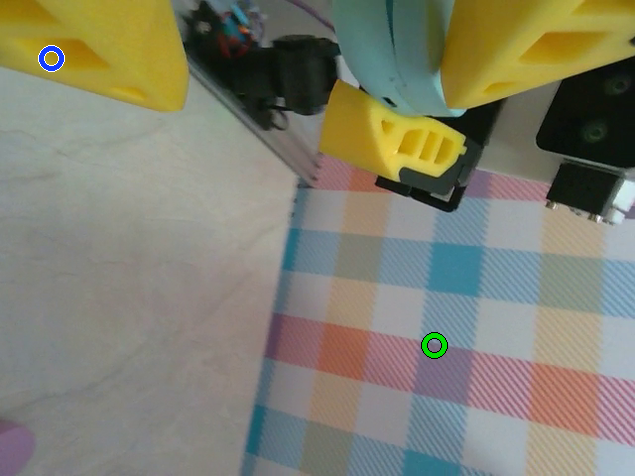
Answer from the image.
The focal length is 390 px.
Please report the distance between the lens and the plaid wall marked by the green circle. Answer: 65.5 centimetres
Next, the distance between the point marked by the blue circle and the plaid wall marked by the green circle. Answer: 66.9 centimetres
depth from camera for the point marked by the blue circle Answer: 6.8 centimetres
